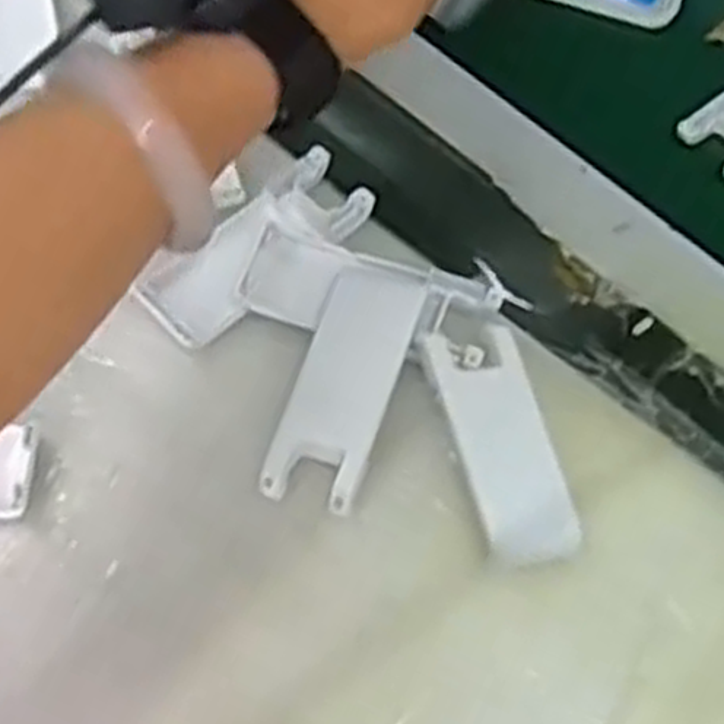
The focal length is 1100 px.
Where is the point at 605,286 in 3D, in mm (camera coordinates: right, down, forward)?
(108, -32, 489)

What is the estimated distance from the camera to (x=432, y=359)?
0.442 m

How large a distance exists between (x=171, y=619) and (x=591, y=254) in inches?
9.57

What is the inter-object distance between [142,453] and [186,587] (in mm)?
61

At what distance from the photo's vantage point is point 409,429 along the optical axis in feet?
1.425

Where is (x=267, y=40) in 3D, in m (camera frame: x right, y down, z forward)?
(-0.030, -0.102, 0.380)

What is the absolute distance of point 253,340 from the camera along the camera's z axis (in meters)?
0.469

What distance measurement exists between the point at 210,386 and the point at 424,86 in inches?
6.50

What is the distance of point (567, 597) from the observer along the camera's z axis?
40.3 cm

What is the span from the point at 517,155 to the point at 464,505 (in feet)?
0.583

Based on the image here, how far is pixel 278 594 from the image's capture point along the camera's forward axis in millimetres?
416

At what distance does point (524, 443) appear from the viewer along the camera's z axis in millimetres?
426

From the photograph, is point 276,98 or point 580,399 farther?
point 580,399

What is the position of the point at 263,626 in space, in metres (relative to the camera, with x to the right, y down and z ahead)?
(-0.037, 0.101, 0.410)

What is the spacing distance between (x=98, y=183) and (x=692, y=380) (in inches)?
10.22

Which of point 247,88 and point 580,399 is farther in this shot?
point 580,399

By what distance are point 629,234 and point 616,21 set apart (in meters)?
0.124

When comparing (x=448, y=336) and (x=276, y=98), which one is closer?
(x=276, y=98)

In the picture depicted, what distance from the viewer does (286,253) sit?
47.9 centimetres

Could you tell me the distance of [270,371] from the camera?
1.515 ft

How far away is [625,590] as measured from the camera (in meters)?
0.404
